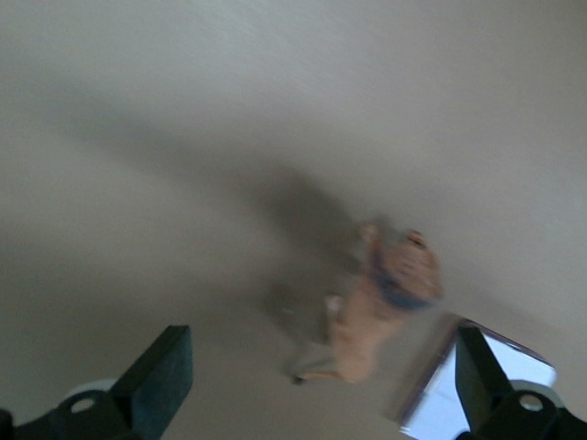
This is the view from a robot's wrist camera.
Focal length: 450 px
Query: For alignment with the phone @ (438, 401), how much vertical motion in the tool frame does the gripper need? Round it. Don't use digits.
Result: down by four inches
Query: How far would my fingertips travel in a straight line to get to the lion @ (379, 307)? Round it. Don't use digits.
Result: three inches
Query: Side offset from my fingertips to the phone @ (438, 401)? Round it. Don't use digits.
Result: right by three inches
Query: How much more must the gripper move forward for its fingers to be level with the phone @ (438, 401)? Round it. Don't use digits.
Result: five inches
